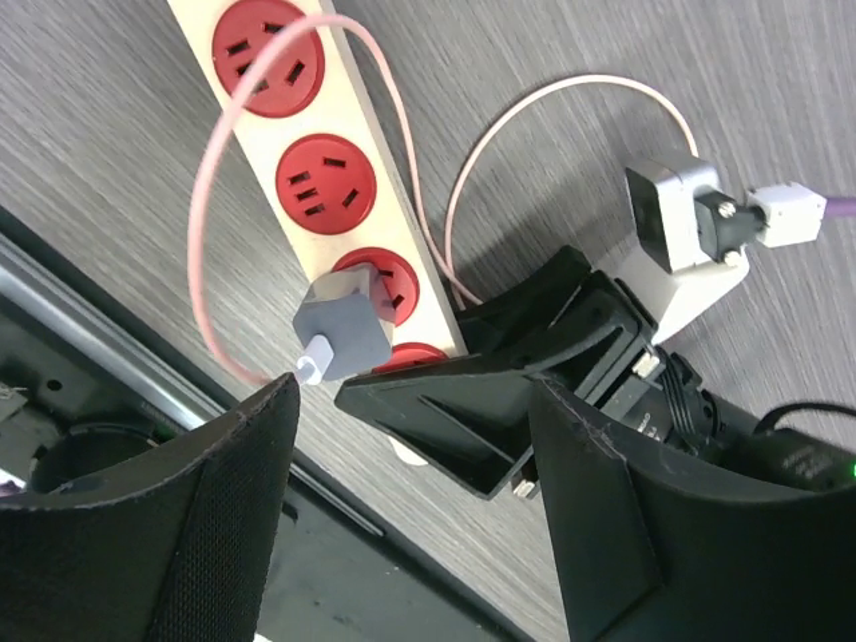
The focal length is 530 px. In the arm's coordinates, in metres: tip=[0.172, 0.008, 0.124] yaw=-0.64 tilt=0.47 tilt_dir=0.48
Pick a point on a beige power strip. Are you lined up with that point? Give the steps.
Beige power strip: at (340, 113)
Spot straight below the gripper: (396, 334)
Offset right in the image ~ -0.012 m
Offset up in the image ~ 0.068 m
Image right, in the arm's axes = (cos(yaw), sin(yaw)) = (cos(-0.64), sin(-0.64)) = (0.802, -0.597)
Image up, in the arm's axes = (-sin(yaw), cos(yaw)) = (0.597, 0.802)
Move = offset right * image right + offset up * image up = -0.012 * (0.802, -0.597) + 0.068 * (0.597, 0.802) = (0.031, 0.062) m
New position = tip + move = (0.172, 0.008) + (0.031, 0.062) = (0.203, 0.070) m
Distance to move = sqrt(0.031**2 + 0.062**2) = 0.069 m
Lined up (within 0.02 m)? 0.069 >= 0.02, so no
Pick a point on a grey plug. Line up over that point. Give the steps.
Grey plug: at (345, 308)
Spot straight below the gripper: (396, 334)
Offset right in the image ~ -0.016 m
Offset up in the image ~ 0.010 m
Image right, in the arm's axes = (cos(yaw), sin(yaw)) = (cos(-0.64), sin(-0.64)) = (0.802, -0.597)
Image up, in the arm's axes = (-sin(yaw), cos(yaw)) = (0.597, 0.802)
Move = offset right * image right + offset up * image up = -0.016 * (0.802, -0.597) + 0.010 * (0.597, 0.802) = (-0.007, 0.018) m
New position = tip + move = (0.172, 0.008) + (-0.007, 0.018) = (0.165, 0.026) m
Distance to move = sqrt((-0.007)**2 + 0.018**2) = 0.019 m
Already lined up (within 0.02 m)? 0.019 < 0.02, so yes
